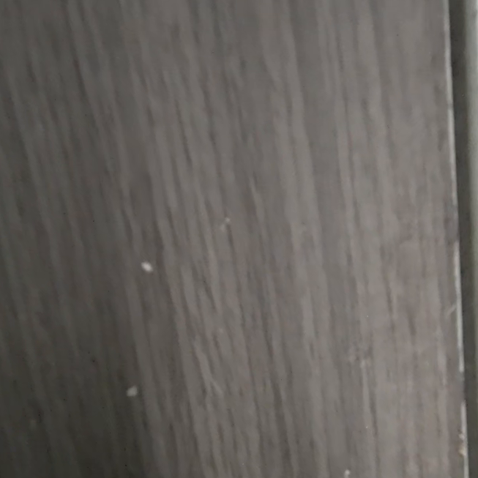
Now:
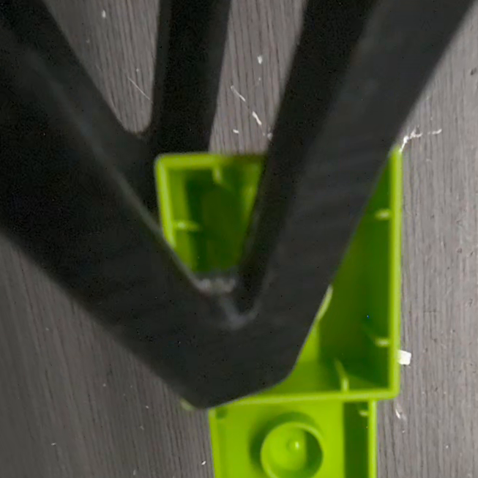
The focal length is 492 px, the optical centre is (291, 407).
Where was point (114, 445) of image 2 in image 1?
out of view
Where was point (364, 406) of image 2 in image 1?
moved
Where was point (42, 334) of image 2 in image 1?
out of view
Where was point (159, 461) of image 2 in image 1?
out of view
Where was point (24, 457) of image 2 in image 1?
out of view
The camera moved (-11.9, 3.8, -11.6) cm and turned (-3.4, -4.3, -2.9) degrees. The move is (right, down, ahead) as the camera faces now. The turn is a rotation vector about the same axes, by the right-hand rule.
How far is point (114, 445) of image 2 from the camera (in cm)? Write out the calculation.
Match in image 1: out of view, so can't triangulate
Estimated depth: about 22.8 cm
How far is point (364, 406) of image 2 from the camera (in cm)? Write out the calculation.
Match in image 1: it moved, so can't triangulate
Estimated depth: about 8.5 cm
